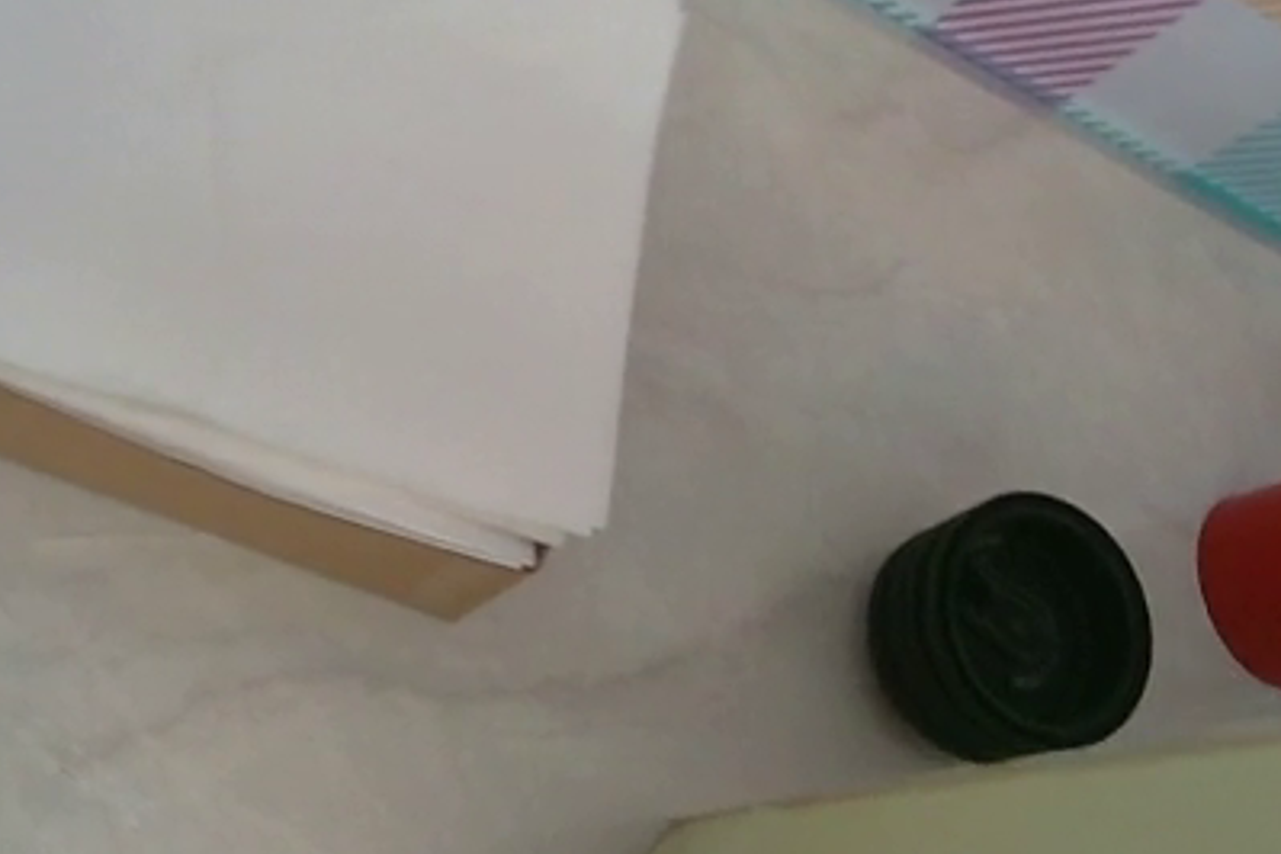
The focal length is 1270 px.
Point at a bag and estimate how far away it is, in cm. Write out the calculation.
Location: (1012, 624)
Edges: (871, 664), (1145, 595)
Apparent size = √((1145 - 871)² + (664 - 595)²) = 283 px
Real size ≈ 10.1 cm
Distance from the camera = focal length × real size / apparent size = 1270 × 10.1 / 283 = 45.3 cm
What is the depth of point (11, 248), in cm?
30.7
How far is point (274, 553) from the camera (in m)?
0.371
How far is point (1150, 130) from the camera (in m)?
0.642
